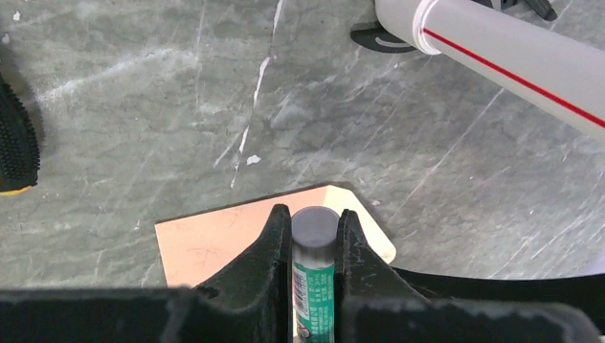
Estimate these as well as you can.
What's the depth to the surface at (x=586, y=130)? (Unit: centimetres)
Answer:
The depth is 12.3 cm.
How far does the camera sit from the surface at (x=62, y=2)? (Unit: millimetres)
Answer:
174 mm from the camera.
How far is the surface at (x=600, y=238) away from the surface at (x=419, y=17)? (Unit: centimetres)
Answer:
Around 56.2 cm.
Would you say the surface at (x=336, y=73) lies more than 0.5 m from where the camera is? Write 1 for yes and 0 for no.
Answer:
0
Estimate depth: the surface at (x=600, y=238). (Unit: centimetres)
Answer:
The surface at (x=600, y=238) sits about 56.2 cm away.
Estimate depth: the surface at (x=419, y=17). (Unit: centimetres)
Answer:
Depth: 18.4 cm.
